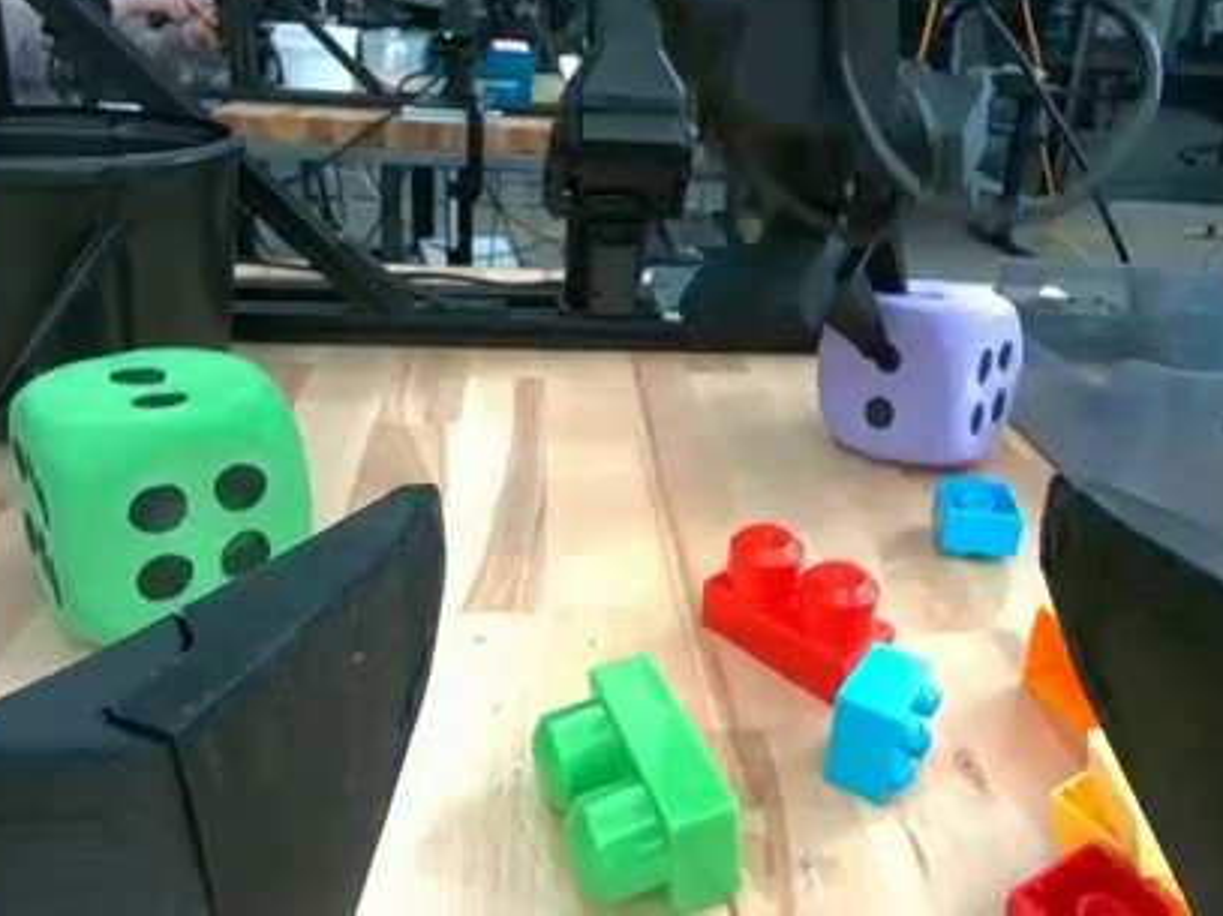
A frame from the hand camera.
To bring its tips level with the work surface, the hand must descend 6.6in.
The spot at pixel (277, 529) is 1.3in above the work surface.
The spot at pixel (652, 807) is 1.2in above the work surface.
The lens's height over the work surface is 8.8in.
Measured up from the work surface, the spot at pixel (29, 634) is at 0.0in.
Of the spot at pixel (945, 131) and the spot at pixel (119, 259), the spot at pixel (945, 131) is higher.
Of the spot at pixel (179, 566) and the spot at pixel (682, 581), the spot at pixel (682, 581) is lower.
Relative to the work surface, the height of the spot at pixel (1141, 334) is 1.5in.
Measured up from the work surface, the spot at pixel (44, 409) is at 3.2in.
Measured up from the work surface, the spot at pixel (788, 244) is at 4.9in.
